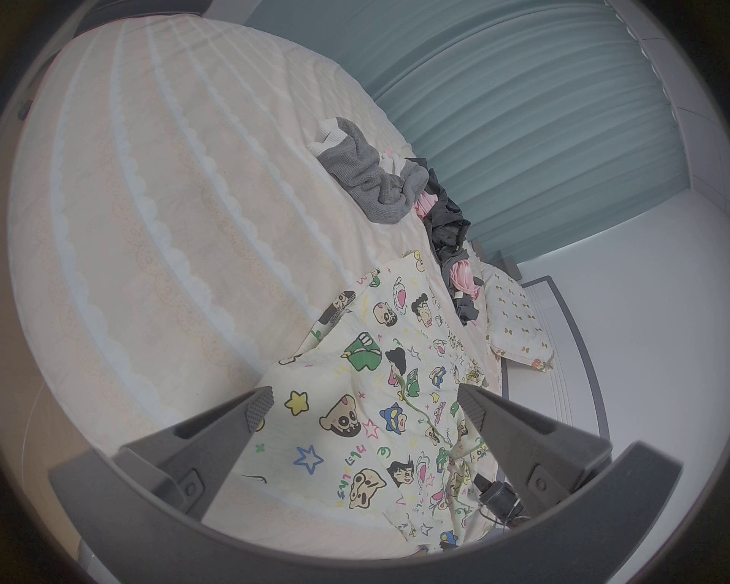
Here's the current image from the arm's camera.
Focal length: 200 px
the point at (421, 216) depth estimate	549 millimetres
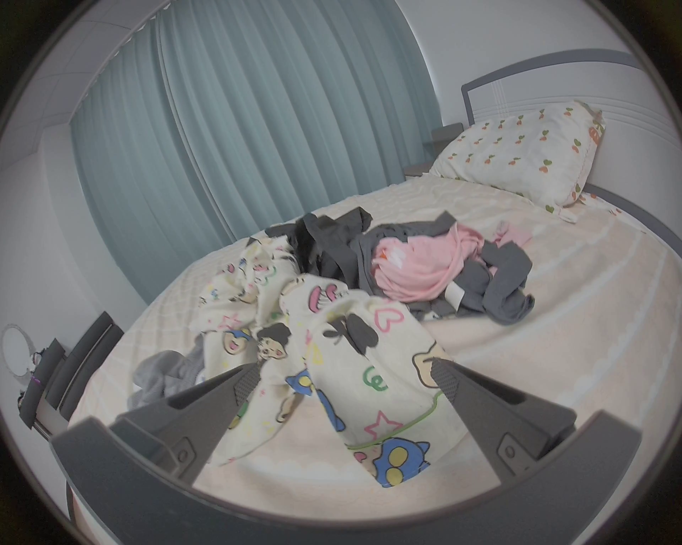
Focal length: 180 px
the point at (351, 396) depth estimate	113 millimetres
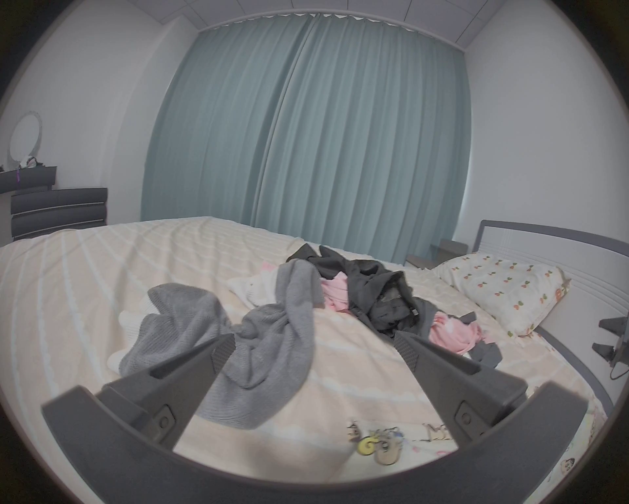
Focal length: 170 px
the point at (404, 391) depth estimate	171 millimetres
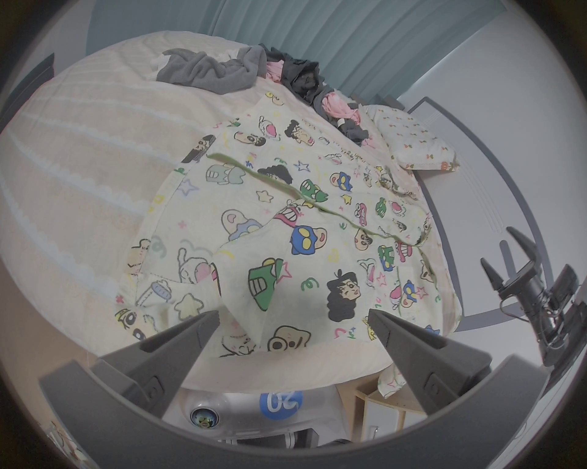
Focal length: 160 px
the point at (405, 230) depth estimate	314 millimetres
